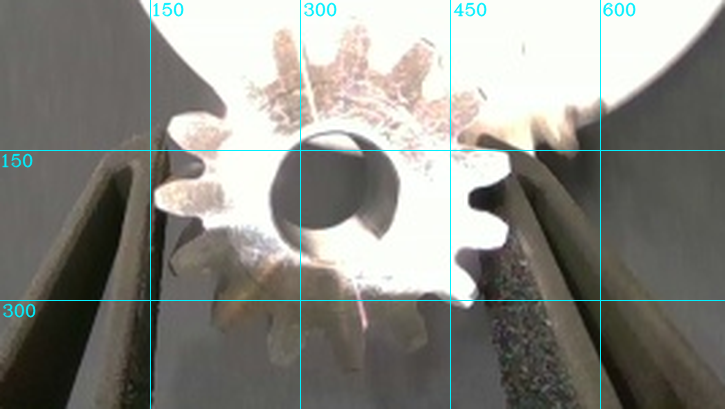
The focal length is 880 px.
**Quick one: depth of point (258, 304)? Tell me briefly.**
0.106 metres or so.

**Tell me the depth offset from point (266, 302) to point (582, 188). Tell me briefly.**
0.088 metres more distance.

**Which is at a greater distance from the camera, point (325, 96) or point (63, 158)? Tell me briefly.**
point (63, 158)

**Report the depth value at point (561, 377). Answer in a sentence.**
I'd estimate 0.090 metres.

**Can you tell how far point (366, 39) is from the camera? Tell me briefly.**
Somewhere near 0.103 metres.

